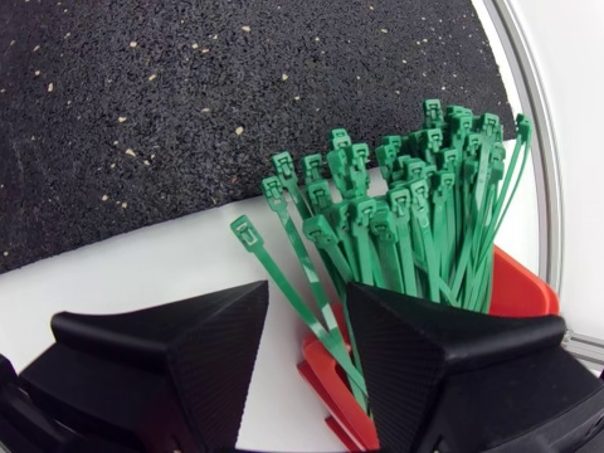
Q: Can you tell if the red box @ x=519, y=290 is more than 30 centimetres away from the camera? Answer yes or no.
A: No
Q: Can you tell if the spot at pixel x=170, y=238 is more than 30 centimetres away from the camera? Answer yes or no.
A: No
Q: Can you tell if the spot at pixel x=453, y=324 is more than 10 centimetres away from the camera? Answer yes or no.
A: No
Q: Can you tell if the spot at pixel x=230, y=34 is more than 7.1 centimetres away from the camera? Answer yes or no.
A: Yes
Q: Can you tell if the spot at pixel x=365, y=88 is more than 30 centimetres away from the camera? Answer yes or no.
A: No
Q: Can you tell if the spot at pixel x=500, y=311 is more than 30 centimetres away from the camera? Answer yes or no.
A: No
